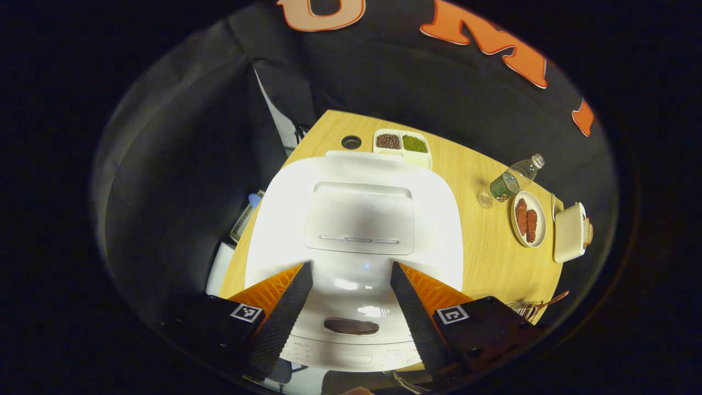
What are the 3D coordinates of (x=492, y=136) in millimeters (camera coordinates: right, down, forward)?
(416, -207, 359)

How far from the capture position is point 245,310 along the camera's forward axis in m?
0.063

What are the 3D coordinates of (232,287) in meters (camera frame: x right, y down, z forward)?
(-0.297, 0.253, 0.311)

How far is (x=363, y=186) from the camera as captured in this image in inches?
7.86

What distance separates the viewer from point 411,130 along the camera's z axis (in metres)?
0.475

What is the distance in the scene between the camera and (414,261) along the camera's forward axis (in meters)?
0.155

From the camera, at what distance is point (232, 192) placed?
0.750 m

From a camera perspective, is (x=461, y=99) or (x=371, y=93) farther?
(x=371, y=93)

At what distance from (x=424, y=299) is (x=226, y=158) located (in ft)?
2.760

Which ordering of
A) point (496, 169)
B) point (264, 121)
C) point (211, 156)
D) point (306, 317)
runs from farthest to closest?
point (264, 121) > point (211, 156) > point (496, 169) > point (306, 317)

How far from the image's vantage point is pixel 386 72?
0.325m

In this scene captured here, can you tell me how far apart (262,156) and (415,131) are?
2.639 feet

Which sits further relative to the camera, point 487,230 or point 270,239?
point 487,230

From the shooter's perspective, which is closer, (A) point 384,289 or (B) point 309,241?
(A) point 384,289

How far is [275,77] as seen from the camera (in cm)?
51.0

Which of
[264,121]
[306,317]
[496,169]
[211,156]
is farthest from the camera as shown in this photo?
[264,121]

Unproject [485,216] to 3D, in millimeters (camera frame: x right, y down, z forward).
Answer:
(326, 49, 330)

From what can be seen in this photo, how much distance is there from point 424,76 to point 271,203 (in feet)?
1.433

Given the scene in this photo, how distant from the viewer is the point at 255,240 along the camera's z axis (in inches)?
6.63

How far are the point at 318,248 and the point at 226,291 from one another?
14.91 inches

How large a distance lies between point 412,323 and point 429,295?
0.083 feet

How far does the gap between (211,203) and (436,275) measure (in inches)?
33.93

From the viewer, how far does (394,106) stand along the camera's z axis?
1.398ft
